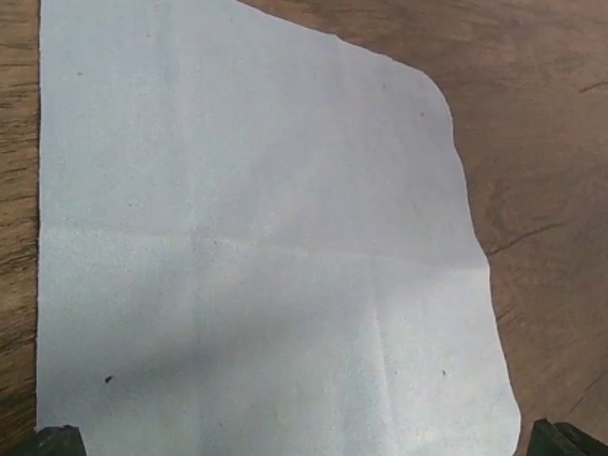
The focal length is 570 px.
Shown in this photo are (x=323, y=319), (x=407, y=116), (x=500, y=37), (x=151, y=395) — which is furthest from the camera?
(x=500, y=37)

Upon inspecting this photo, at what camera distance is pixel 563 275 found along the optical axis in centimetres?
22.7

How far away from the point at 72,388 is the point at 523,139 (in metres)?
0.208

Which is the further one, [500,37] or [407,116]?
[500,37]

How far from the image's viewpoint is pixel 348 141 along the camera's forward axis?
0.174 metres

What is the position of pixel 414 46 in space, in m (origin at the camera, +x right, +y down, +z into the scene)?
(0.041, -0.068, 0.216)

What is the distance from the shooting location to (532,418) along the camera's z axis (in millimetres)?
184

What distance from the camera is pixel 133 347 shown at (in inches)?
4.44

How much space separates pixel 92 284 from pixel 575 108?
0.863ft

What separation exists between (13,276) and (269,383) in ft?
0.190

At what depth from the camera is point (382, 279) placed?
0.163 meters

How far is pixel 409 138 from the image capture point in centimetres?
19.4

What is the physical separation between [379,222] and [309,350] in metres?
0.049

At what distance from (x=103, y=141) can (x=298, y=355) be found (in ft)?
0.216

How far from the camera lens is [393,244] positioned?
17.1 cm

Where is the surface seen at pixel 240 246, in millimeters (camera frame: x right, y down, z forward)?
(-15, 4, 137)

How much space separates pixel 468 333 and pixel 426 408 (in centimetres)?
3.3

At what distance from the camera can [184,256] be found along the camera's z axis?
127 millimetres

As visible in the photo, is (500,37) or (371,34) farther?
(500,37)

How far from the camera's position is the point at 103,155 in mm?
123

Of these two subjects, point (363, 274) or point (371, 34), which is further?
point (371, 34)

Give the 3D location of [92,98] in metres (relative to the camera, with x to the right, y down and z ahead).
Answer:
(-0.046, -0.028, 0.126)

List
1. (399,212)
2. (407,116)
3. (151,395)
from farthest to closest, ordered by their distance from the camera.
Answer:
(407,116)
(399,212)
(151,395)
